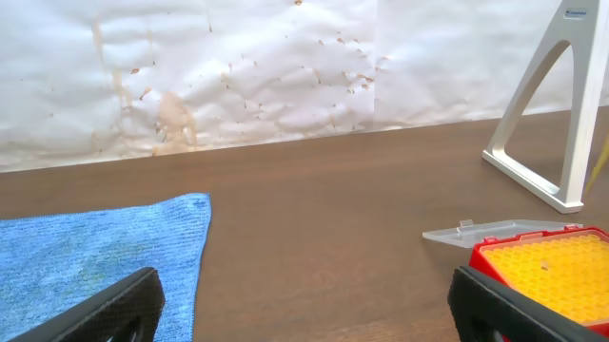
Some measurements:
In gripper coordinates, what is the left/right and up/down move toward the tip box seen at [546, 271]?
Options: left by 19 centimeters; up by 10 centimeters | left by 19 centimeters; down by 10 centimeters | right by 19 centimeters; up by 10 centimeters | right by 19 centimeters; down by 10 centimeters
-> right by 19 centimeters; down by 10 centimeters
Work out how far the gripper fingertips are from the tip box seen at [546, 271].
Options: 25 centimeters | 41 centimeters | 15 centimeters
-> 25 centimeters
